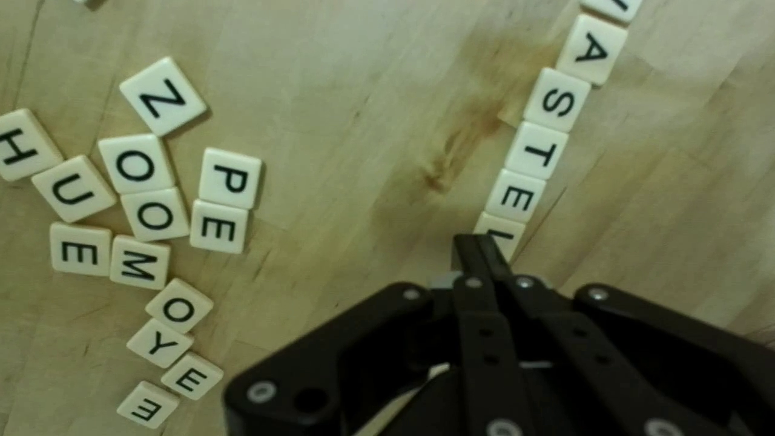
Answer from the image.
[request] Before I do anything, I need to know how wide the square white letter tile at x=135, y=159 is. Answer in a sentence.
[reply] To grasp the square white letter tile at x=135, y=159, the gripper must open about 2 cm.
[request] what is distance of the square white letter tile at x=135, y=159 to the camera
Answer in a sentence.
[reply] From the viewpoint of this photo, the square white letter tile at x=135, y=159 is 15 cm away.
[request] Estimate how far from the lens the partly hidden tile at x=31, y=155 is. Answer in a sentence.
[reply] The partly hidden tile at x=31, y=155 appears at a camera distance of 14 cm.
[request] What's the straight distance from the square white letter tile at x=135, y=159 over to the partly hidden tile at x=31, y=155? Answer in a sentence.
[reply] The direct distance between the square white letter tile at x=135, y=159 and the partly hidden tile at x=31, y=155 works out to 3 cm.
